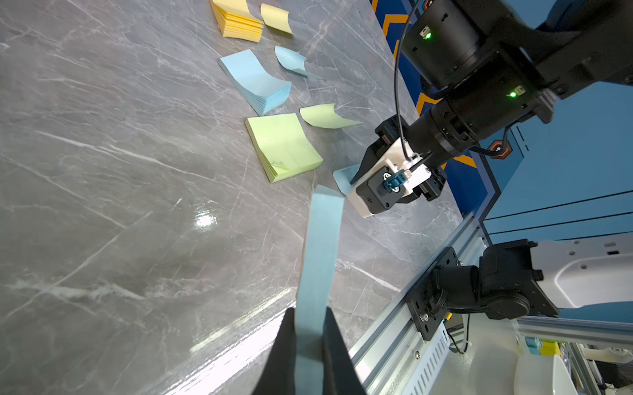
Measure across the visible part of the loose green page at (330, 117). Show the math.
Physical size ≈ 4.1 cm
Endpoints: (329, 103), (331, 128)
Size in the image = √((331 - 329)² + (128 - 103)²) = 25 px
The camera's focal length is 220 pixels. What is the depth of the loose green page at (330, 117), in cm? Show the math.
Depth = focal length · physical size / size in the image = 220 · 4.1 / 25 = 36.1 cm
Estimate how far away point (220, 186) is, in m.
0.23
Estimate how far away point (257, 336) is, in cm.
20.9
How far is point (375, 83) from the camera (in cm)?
49.2
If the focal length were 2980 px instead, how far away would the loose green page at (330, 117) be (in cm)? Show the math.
Depth = focal length · physical size / size in the image = 2980 · 4.1 / 25 = 488.7 cm
